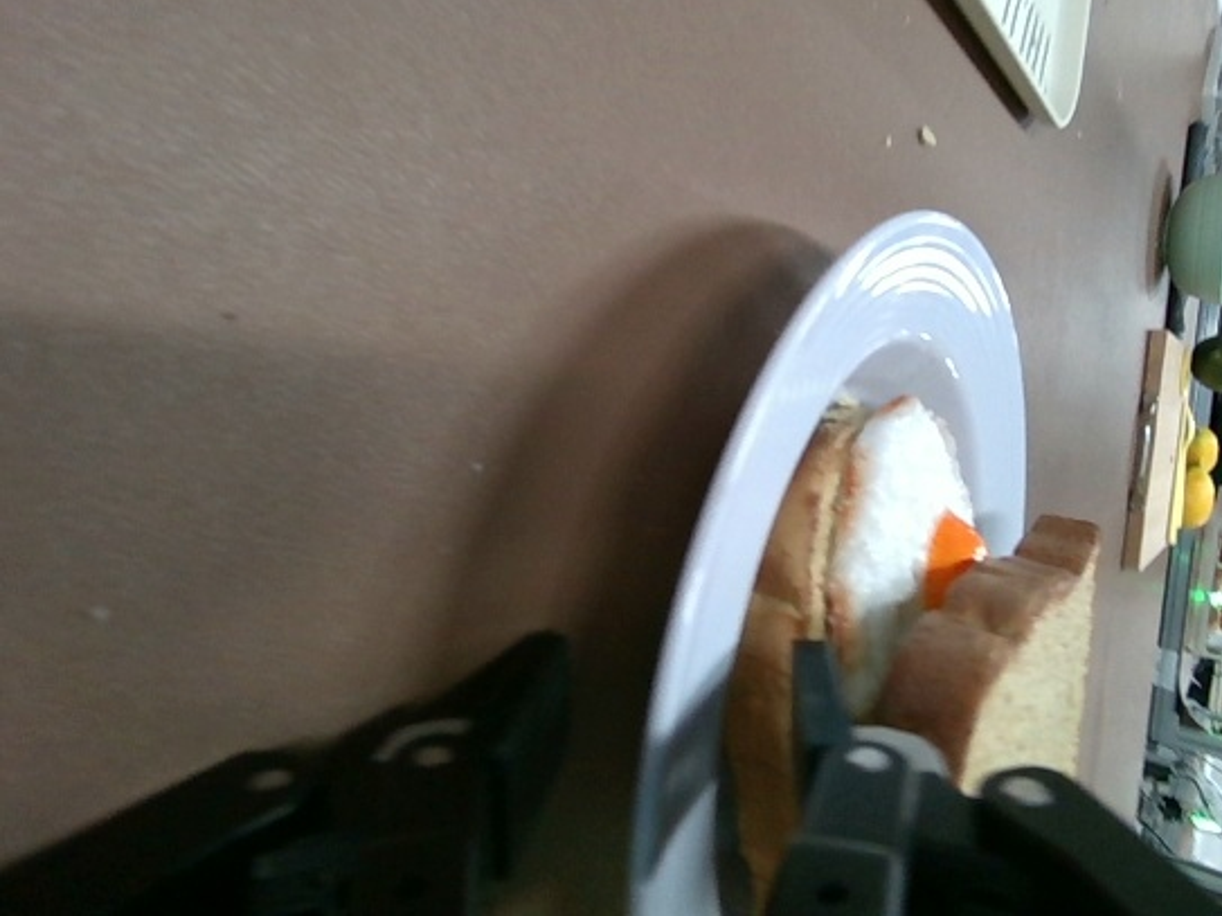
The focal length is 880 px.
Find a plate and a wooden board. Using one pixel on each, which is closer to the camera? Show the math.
Plate: pixel (908, 318), depth ≈ 21.1 cm
Wooden board: pixel (1162, 426), depth ≈ 90.0 cm
Depths: 21.1 < 90.0
Closer to the camera: plate
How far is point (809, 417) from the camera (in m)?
0.170
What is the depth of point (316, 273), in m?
0.113
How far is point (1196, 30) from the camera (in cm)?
93.7
